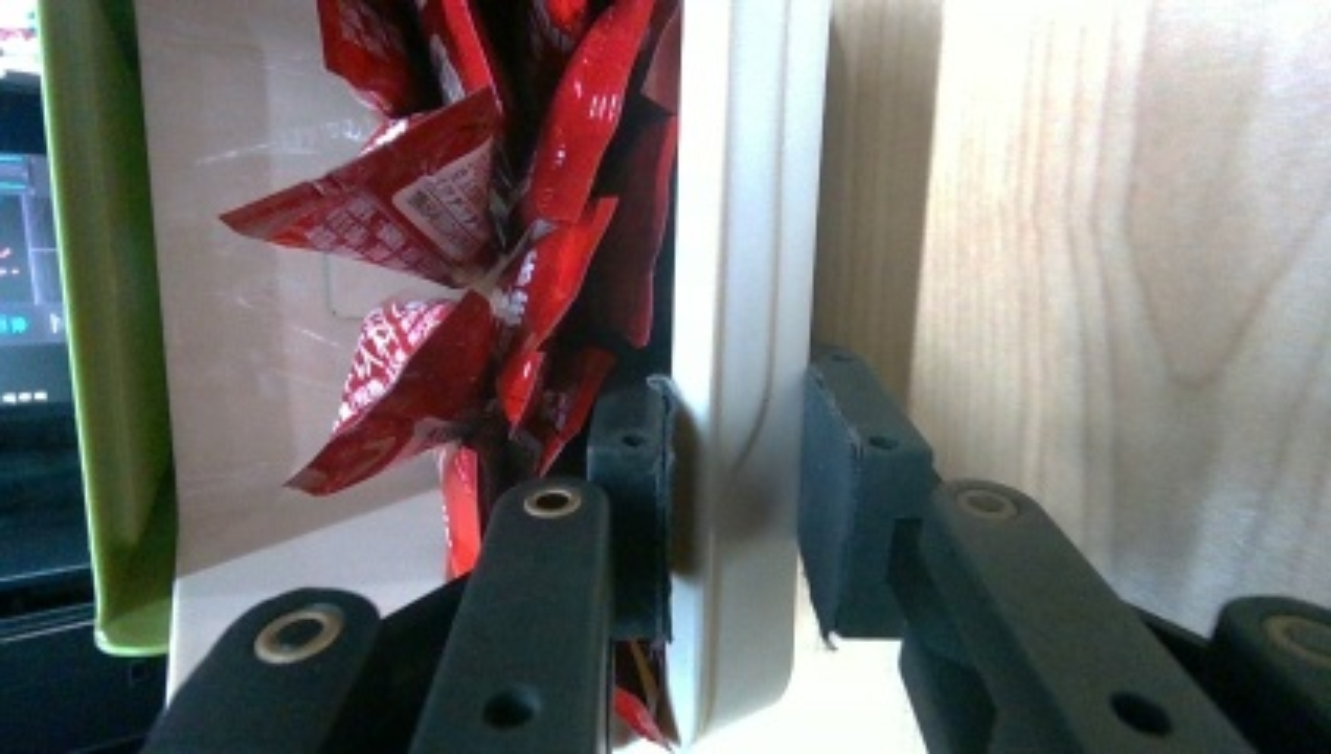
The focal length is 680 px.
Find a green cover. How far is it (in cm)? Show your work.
Pixel: (130, 573)
Opposite edges: (71, 330), (158, 322)
Span in pixels = √((158 − 71)² + (330 − 322)²) = 87 px
Physical span ≈ 1.8 cm
Distance = focal length × physical span ÷ span in pixels = 680 × 1.8 ÷ 87 = 14.1 cm
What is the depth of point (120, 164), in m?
0.137
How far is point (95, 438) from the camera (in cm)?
13.2
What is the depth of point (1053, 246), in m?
0.102
